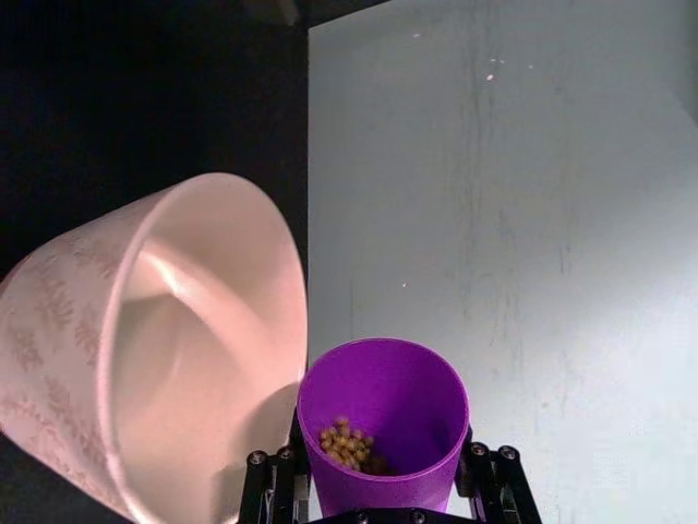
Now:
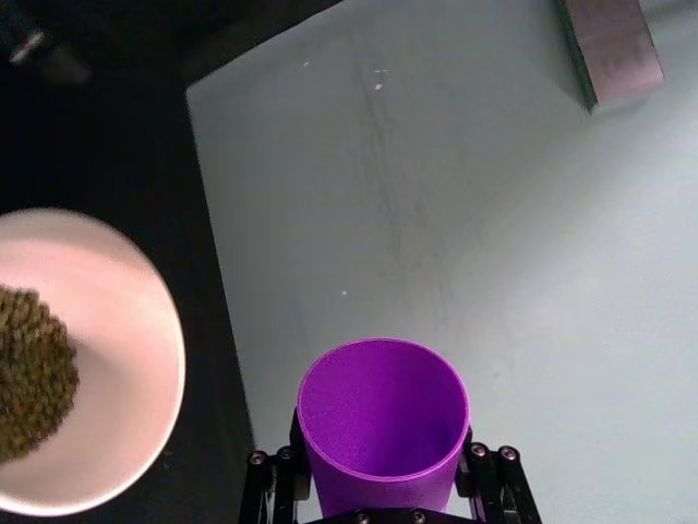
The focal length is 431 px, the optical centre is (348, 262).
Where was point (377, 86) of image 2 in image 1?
[489, 77]
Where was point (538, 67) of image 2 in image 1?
[675, 92]
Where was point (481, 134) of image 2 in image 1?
[591, 153]
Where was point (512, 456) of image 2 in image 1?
on the gripper
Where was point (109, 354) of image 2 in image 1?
[224, 334]
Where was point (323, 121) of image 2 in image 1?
[421, 101]
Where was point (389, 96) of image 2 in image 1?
[500, 90]
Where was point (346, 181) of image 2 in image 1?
[432, 170]
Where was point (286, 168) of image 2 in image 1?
[371, 142]
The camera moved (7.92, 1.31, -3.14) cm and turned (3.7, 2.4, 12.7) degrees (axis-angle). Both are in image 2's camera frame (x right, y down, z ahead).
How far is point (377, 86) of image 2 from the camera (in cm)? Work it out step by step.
Match in image 1: (489, 77)
Lens distortion: small
Without the rotation = (489, 77) rotated by (-3.7, -2.4, -12.7) degrees = (427, 87)
Parallax in x = 427 − 377 = 50 px
Pixels from centre = 427 − 348 = 79 px
Depth = (focal length × move right − pixels from centre × move ahead) / parallax = (431 × 7.92 − 79 × (-3.14)) / 50 = (3413.52 − (-248.06)) / 50 = 3661.58 / 50 = 73.2 cm
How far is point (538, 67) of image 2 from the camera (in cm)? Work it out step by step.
Match in image 1: (675, 92)
Lens distortion: small
Without the rotation = (675, 92) rotated by (-3.7, -2.4, -12.7) degrees = (600, 66)
Parallax in x = 600 − 538 = 62 px
Pixels from centre = 600 − 348 = 252 px
Depth = (focal length × move right − pixels from centre × move ahead) / parallax = (431 × 7.92 − 252 × (-3.14)) / 62 = (3413.52 − (-791.28)) / 62 = 4204.8 / 62 = 67.8 cm
